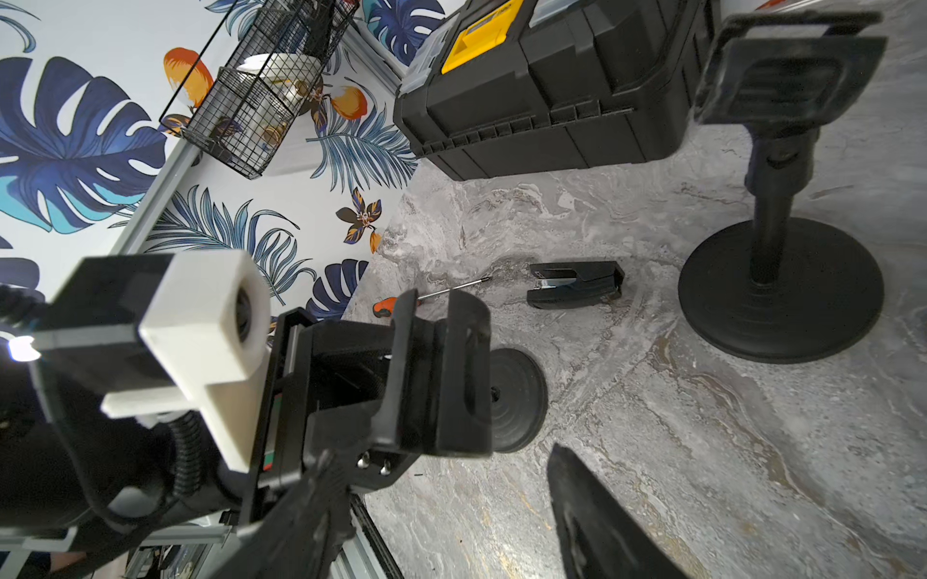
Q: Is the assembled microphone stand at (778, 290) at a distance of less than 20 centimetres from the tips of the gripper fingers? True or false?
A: false
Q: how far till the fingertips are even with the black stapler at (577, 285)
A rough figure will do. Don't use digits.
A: twenty-five centimetres
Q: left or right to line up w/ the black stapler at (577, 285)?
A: right
